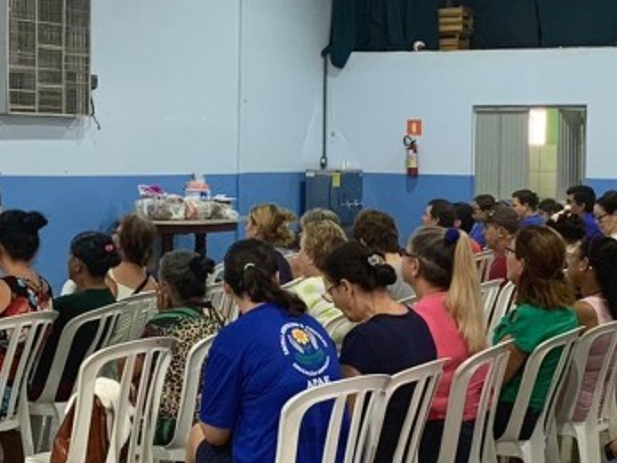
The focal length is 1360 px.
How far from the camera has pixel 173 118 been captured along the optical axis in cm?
1311

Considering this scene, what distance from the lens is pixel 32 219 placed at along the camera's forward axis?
192 inches

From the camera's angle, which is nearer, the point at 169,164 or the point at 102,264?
the point at 102,264

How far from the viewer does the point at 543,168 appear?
14.4m

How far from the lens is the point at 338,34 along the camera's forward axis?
50.3 feet

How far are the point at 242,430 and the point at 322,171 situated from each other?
11.8 m

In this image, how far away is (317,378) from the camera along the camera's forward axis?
3.57m

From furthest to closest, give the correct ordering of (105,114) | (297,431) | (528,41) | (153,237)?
(528,41) → (105,114) → (153,237) → (297,431)

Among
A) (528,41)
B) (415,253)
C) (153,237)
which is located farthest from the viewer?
(528,41)

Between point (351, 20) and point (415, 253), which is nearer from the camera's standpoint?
point (415, 253)

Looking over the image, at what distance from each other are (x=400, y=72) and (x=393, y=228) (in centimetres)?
947

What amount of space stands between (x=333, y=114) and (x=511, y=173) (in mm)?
2231

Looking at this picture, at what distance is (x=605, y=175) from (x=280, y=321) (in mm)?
10805

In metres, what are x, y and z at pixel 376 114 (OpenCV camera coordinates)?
(0.75, -1.30, 15.22)

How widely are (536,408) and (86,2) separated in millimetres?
8164

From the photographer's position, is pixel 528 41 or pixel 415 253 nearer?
pixel 415 253

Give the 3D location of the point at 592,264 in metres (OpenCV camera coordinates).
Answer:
(1.05, 0.12, 5.07)

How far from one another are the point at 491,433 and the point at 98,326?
4.97 feet

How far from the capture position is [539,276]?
4.66 m

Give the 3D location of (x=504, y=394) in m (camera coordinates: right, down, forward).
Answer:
(0.65, 0.54, 4.54)

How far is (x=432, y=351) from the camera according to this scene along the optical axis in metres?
3.95

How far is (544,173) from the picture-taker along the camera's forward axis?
14424 mm

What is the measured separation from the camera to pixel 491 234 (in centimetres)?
800
